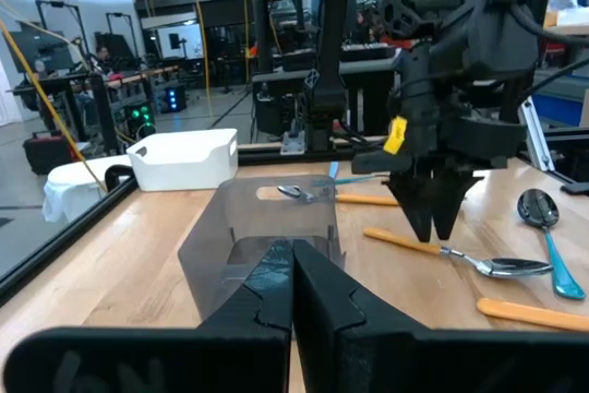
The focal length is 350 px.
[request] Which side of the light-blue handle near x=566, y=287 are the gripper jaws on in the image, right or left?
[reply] left
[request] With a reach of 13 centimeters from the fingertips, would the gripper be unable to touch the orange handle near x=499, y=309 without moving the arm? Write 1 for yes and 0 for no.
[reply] 1
